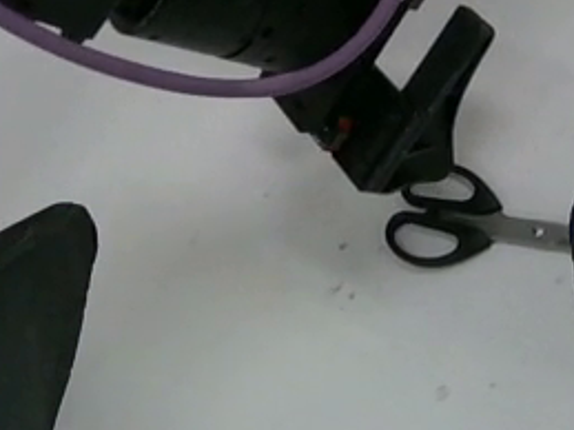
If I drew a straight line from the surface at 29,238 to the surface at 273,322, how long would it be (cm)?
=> About 40.0 centimeters
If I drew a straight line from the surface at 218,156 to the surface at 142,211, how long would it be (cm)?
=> About 6.3 centimeters
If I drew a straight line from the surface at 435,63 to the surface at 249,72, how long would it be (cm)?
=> About 24.9 centimeters
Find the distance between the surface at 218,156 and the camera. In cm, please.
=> About 60.1 centimeters
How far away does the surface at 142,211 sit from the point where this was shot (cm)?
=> About 60.9 centimeters
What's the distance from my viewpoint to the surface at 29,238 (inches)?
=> About 5.0 inches
